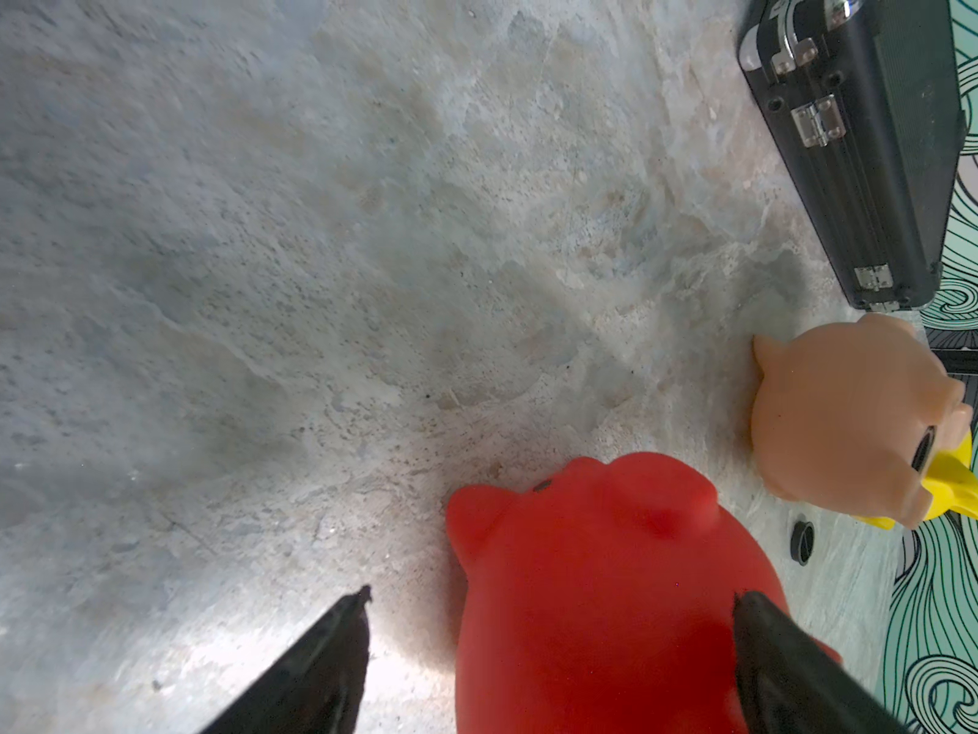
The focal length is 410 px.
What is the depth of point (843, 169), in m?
0.291
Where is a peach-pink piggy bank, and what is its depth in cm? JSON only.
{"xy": [861, 408], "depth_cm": 23.4}
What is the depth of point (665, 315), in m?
0.235
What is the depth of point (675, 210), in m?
0.235
